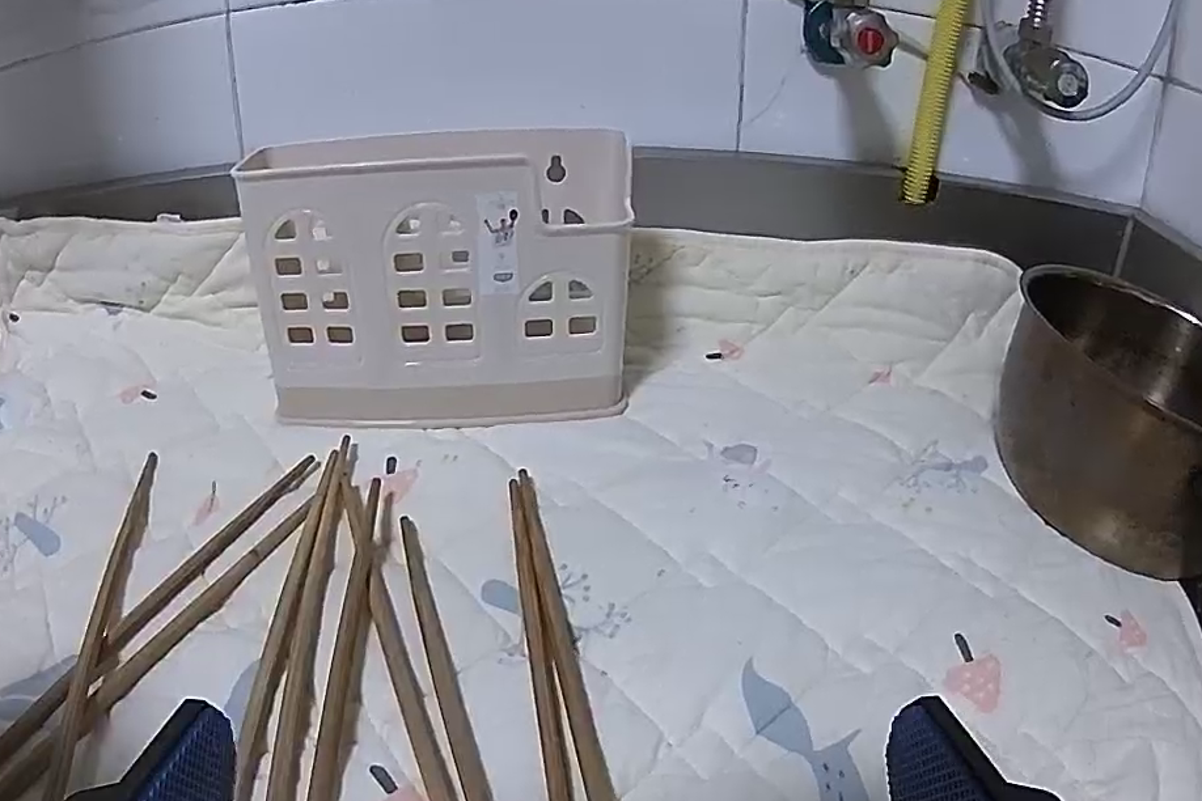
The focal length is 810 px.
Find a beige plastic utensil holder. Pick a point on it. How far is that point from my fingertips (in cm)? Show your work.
Where the fingertips would meet: pixel (559, 703), depth ≈ 12.9 cm
Beige plastic utensil holder: pixel (434, 285), depth ≈ 37.9 cm
Ahead = object depth - fingertip depth = 37.9 - 12.9 = 25.0 cm
Right of the fingertips ≈ -5.9 cm
Down from the fingertips ≈ -13.1 cm
Total distance = sqrt(ahead^2 + right^2 + down^2) = sqrt(25.0^2 + (-5.9)^2 + (-13.1)^2) = 28.8 cm
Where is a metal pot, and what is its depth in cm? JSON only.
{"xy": [1160, 416], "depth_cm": 26.9}
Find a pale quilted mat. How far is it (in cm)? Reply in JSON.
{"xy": [794, 587], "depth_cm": 32.3}
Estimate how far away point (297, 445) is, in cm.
41.1
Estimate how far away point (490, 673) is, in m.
0.288
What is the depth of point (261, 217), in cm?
35.9
